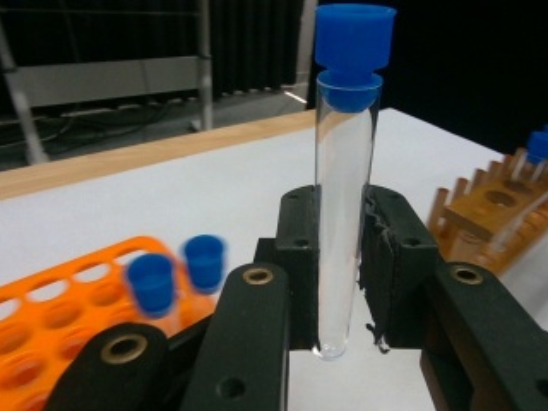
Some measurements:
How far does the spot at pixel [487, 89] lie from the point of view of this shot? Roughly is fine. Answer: 96 cm
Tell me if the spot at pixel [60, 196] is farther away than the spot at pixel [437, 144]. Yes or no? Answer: no
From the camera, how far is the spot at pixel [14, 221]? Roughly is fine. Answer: 33 cm
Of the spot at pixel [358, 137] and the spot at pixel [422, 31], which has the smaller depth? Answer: the spot at pixel [358, 137]
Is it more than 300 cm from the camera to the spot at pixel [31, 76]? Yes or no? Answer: no
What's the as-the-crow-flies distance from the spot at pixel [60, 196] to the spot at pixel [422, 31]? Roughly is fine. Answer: 109 cm
